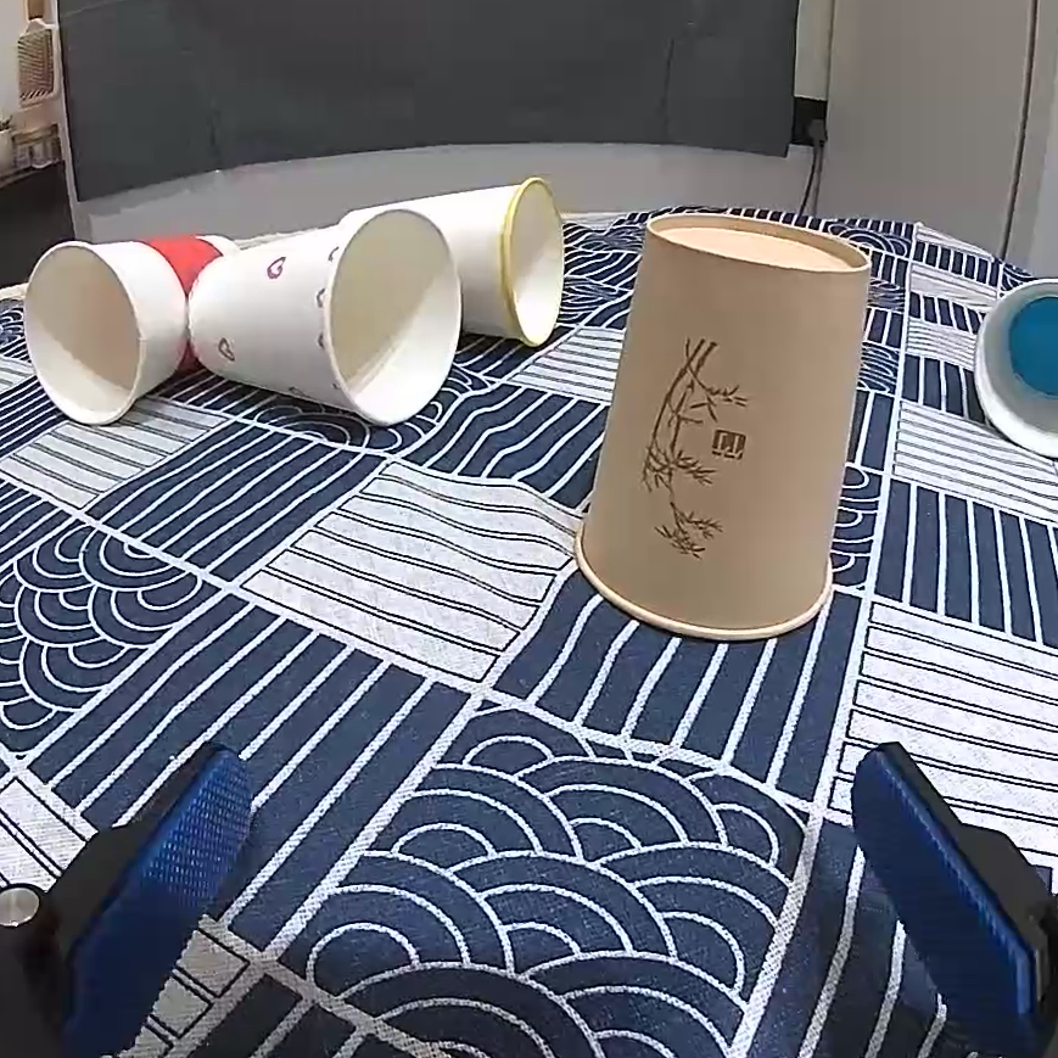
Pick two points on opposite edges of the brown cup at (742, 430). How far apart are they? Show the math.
Real size ~ 5.5 cm
Edges: (610, 405), (847, 451)
Size in pixels = sqrt((847 - 610)**2 + (451 - 405)**2) = 241 px
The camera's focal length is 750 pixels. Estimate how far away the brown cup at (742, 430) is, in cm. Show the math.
Depth = focal length * real size / size in pixels = 750 * 5.5 / 241 = 17.1 cm
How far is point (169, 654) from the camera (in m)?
0.161
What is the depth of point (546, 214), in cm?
31.0
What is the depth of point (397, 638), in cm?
17.1
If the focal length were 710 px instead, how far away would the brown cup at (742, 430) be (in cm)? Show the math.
Depth = focal length * real size / size in pixels = 710 * 5.5 / 241 = 16.2 cm
